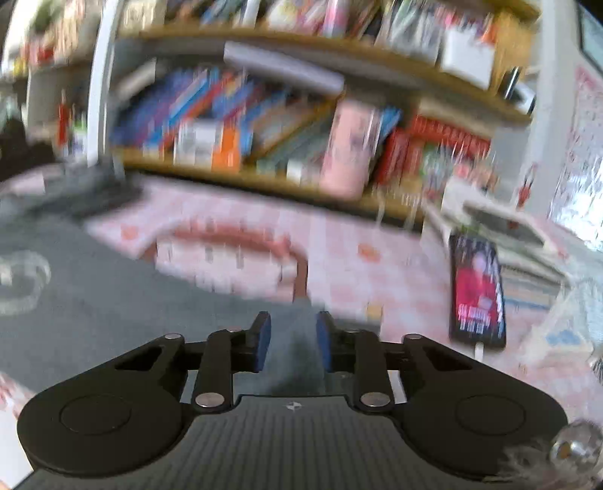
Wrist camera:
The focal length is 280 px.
How much distance separates the camera from point <502, 95>? -> 36.5 cm
distance camera point <500, 68> -> 35.1 cm
Compute the depth of point <404, 231> in camera coordinates. -> 51.2 cm
